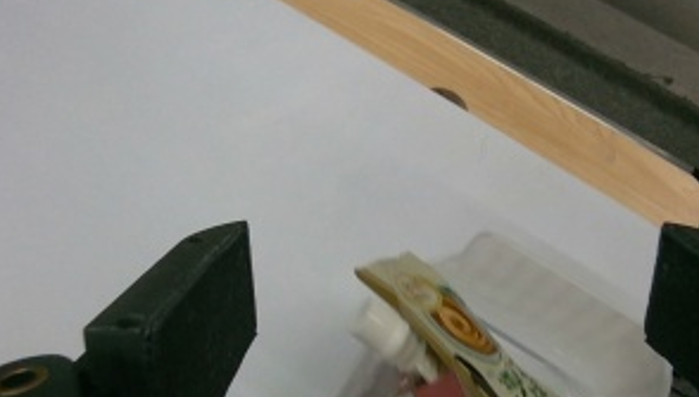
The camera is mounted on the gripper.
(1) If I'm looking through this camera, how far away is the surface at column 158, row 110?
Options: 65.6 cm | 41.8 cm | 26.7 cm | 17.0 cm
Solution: 41.8 cm
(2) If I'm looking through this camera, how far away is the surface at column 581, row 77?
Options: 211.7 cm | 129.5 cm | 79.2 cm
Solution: 129.5 cm
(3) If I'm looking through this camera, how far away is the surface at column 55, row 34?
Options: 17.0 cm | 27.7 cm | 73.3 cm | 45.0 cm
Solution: 45.0 cm
